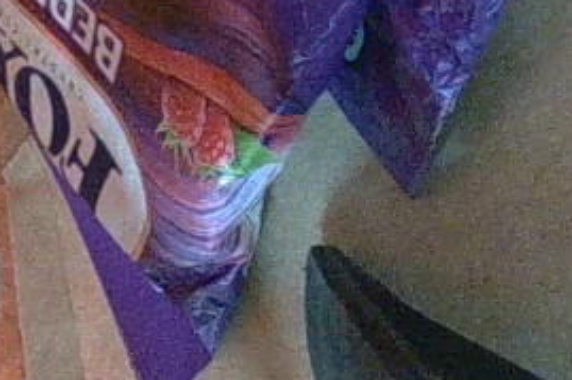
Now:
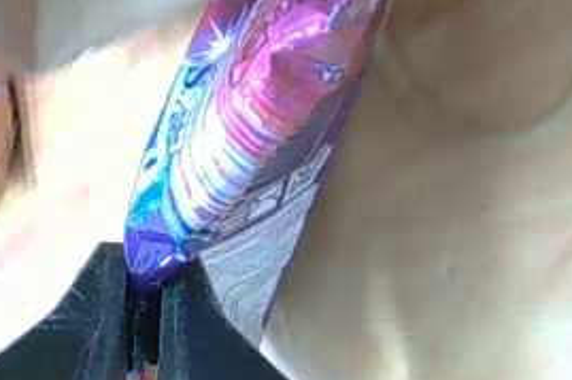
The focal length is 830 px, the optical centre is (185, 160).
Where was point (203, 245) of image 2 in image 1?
moved
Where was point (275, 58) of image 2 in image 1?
moved
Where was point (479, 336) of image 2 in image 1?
out of view
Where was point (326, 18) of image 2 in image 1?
moved
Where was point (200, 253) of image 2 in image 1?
moved
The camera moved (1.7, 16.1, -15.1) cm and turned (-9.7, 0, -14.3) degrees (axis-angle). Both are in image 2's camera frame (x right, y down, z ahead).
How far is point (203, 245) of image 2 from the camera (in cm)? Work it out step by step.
Same point in image 1: it moved, so can't triangulate
Depth by eye ≈ 12.9 cm
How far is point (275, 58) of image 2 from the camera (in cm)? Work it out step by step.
Same point in image 1: it moved, so can't triangulate
Depth by eye ≈ 10.7 cm
